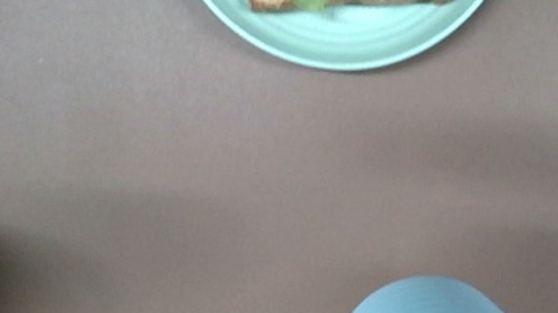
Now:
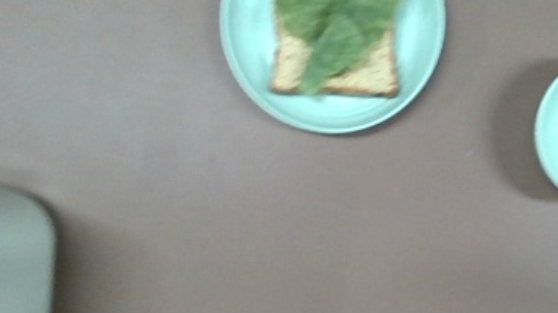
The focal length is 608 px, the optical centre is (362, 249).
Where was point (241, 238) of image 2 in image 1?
[232, 240]
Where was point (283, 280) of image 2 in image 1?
[300, 296]
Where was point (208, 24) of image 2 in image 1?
out of view
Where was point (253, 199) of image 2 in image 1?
[244, 180]
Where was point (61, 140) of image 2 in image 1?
out of view
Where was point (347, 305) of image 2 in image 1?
out of view
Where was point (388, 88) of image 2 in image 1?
out of view
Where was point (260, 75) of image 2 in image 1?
out of view
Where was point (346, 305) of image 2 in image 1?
out of view
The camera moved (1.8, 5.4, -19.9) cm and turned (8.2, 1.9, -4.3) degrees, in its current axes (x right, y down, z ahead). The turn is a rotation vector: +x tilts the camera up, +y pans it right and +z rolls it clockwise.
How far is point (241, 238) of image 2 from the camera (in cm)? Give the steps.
In image 1: (232, 240)
Lens distortion: small
Without the rotation = (232, 240) rotated by (-8.2, -1.9, 4.3) degrees = (208, 317)
Parallax in y = 317 − 238 = 79 px
Pixels from centre = 317 − 249 = 68 px
Depth = (focal length × move down − pixels from centre × move ahead) / parallax = (608 × 5.4 − 68 × (-19.9)) / 79 = (3283.2 − (-1353.2)) / 79 = 4636.4 / 79 = 58.7 cm
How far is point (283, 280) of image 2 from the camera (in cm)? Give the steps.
In image 1: (300, 296)
Lens distortion: small
Without the rotation = (300, 296) rotated by (-8.2, -1.9, 4.3) degrees = (271, 380)
Parallax in y = 380 − 280 = 100 px
Pixels from centre = 380 − 249 = 131 px
Depth = (focal length × move down − pixels from centre × move ahead) / parallax = (608 × 5.4 − 131 × (-19.9)) / 100 = (3283.2 − (-2606.9)) / 100 = 5890.1 / 100 = 58.9 cm
